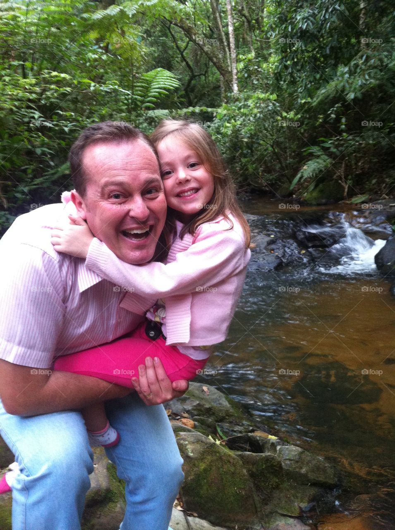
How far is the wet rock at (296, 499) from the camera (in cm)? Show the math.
Opposite edges: (271, 495), (314, 504)
Physical size ≈ 23.3 cm
Size in pixels = √((314 - 271)² + (504 - 495)²) = 44 px
Focal length ≈ 460 px
Depth = focal length × physical size / size in pixels = 460 × 23.3 / 44 = 243.6 cm
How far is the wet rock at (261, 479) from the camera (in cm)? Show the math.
Opposite edges: (238, 452), (267, 504)
Physical size ≈ 32.2 cm
Size in pixels = √((267 - 238)² + (504 - 452)²) = 60 px
Depth = focal length × physical size / size in pixels = 460 × 32.2 / 60 = 246.9 cm
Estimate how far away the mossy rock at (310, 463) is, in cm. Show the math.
Opposite edges: (275, 454), (337, 482)
Physical size ≈ 38.6 cm
Size in pixels = √((337 - 275)² + (482 - 454)²) = 68 px
Depth = focal length × physical size / size in pixels = 460 × 38.6 / 68 = 261.1 cm
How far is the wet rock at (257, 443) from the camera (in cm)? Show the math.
Opposite edges: (227, 438), (282, 444)
Physical size ≈ 34.7 cm
Size in pixels = √((282 - 227)² + (444 - 438)²) = 55 px
Depth = focal length × physical size / size in pixels = 460 × 34.7 / 55 = 290.2 cm
